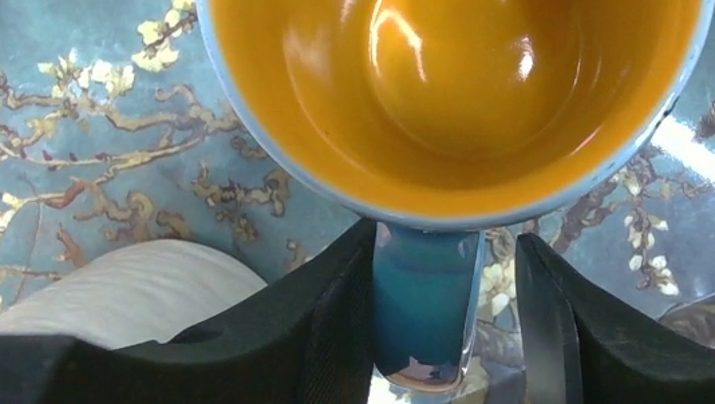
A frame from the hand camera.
**Question:** Based on this photo, what's the distance between the blue handle at (421, 300) and the yellow-inside cup at (449, 12)?
**Answer:** 2.4 in

**Question:** what is distance of the blue handle at (421, 300) to the camera
**Answer:** 4.4 in from the camera.

**Question:** Pixel (550, 31) is how far from pixel (510, 377)?
**Answer:** Roughly 5.6 in in a straight line.

**Question:** Camera-to-pixel (550, 31) range?
**Answer:** It's roughly 4.5 in from the lens.

**Question:** How far are pixel (455, 301) and pixel (253, 51) from each other?
**Answer:** Straight line: 2.3 in.

